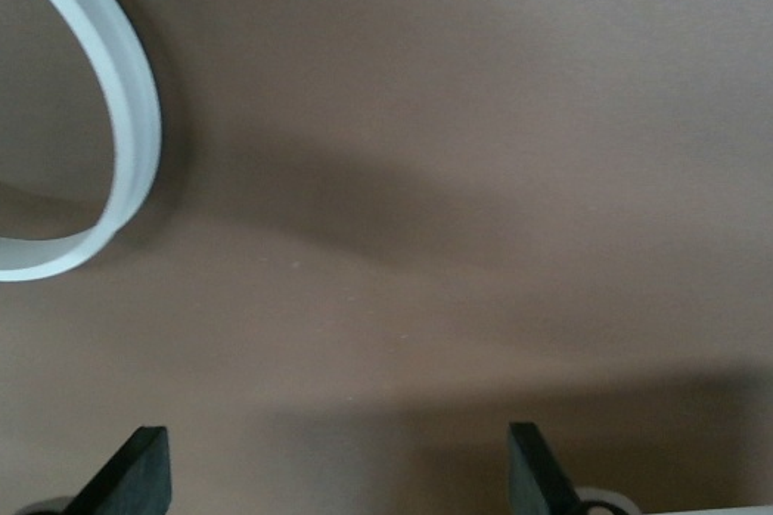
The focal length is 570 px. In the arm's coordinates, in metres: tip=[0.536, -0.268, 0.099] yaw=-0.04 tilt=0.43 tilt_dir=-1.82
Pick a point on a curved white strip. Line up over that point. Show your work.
Curved white strip: pixel (123, 126)
Spot straight below the gripper: (375, 245)
Gap right in the picture ≈ -0.093 m
Gap up in the picture ≈ 0.062 m
Picture right, in the arm's axes = (cos(yaw), sin(yaw)) = (cos(-0.04), sin(-0.04)) = (0.999, -0.040)
Picture up, in the arm's axes = (-sin(yaw), cos(yaw)) = (0.040, 0.999)
Move = gap right · picture right + gap up · picture up = -0.093 · (0.999, -0.040) + 0.062 · (0.040, 0.999) = (-0.090, 0.066) m
New position = tip + move = (0.536, -0.268) + (-0.090, 0.066) = (0.446, -0.202) m
Distance to move = √((-0.090)² + 0.066²) = 0.112 m
Lined up before moving (within 0.02 m)? 0.112 ≥ 0.02, so no
